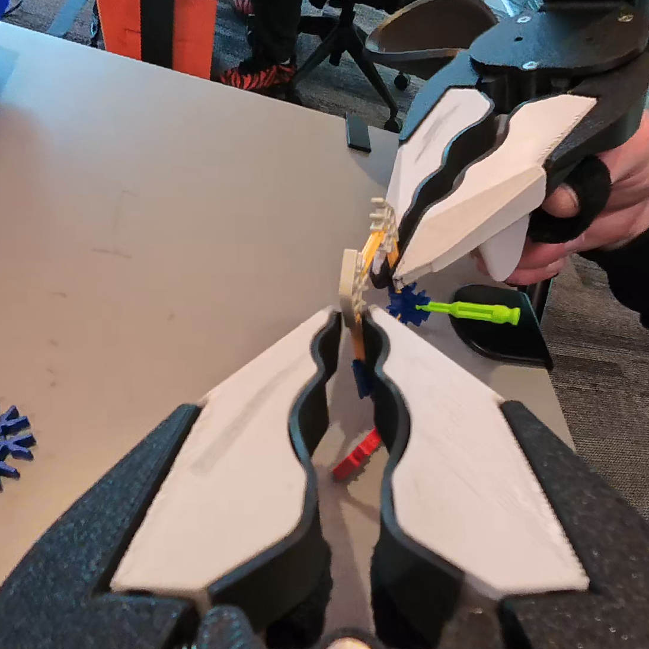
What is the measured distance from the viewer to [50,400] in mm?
203

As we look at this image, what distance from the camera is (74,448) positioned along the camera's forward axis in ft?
0.64

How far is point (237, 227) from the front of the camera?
0.30 m

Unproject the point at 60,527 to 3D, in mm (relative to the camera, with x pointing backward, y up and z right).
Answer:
(-72, -31, -39)

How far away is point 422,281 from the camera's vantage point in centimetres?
31.6

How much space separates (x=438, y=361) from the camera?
10.6 cm

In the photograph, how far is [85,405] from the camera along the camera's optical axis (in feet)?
0.67

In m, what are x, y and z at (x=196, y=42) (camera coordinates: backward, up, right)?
(-1.528, 0.827, -0.371)

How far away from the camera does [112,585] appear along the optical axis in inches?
2.48

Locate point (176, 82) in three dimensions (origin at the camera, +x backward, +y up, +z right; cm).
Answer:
(-36.7, 17.0, -10.4)

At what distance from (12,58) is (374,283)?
0.988ft

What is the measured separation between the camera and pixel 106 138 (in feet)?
1.02

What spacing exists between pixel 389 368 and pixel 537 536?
4.8 cm

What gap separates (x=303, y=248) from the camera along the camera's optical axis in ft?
0.99
